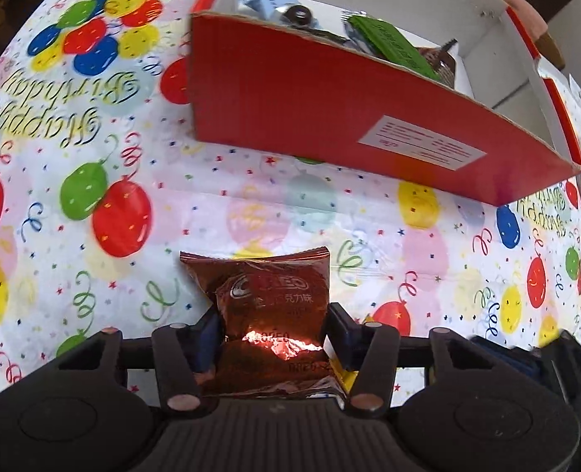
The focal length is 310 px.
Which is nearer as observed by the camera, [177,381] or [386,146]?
[177,381]

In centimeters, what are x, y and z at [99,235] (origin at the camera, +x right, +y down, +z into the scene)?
(-12.0, -0.1, 17.1)

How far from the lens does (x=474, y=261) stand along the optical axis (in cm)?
23.3

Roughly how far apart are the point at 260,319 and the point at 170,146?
0.14 metres

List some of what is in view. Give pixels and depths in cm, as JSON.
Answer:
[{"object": "red cardboard box", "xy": [321, 105], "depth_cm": 15.1}, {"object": "copper foil packet", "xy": [267, 292], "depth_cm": 13.4}, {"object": "green bar", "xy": [392, 42], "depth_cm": 20.0}, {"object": "tablecloth", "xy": [71, 134], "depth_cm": 17.9}]

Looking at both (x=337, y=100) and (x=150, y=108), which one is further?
(x=150, y=108)

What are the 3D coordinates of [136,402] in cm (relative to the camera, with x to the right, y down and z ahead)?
(-3.3, 3.6, 5.4)

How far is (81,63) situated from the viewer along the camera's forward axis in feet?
0.62

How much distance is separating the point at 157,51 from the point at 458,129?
0.23 metres

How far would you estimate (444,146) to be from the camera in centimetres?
17.1

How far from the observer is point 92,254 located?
0.17 metres

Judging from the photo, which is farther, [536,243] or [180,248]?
[536,243]

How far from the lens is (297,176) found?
0.690 ft

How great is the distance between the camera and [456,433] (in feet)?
0.15

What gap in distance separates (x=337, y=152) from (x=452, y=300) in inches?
5.73

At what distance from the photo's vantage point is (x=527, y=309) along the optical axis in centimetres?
24.1

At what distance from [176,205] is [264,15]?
0.574 feet

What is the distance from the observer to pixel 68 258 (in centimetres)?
16.2
